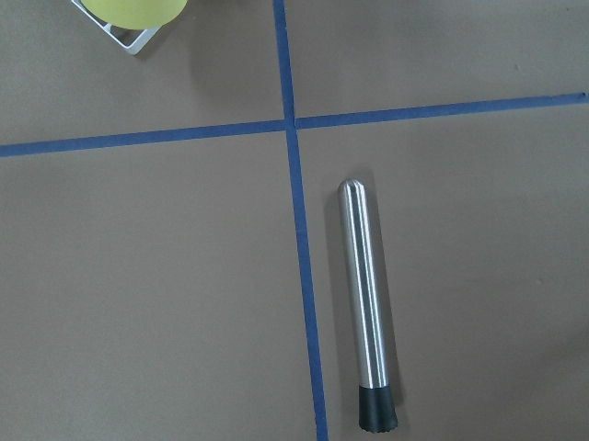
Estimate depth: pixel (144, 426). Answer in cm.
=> Around 37 cm
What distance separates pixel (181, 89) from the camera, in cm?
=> Around 37 cm
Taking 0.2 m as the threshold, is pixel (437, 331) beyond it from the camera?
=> Yes
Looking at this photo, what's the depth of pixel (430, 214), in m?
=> Around 0.38 m
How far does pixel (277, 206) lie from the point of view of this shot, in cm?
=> Around 37 cm
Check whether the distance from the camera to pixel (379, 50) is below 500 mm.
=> Yes
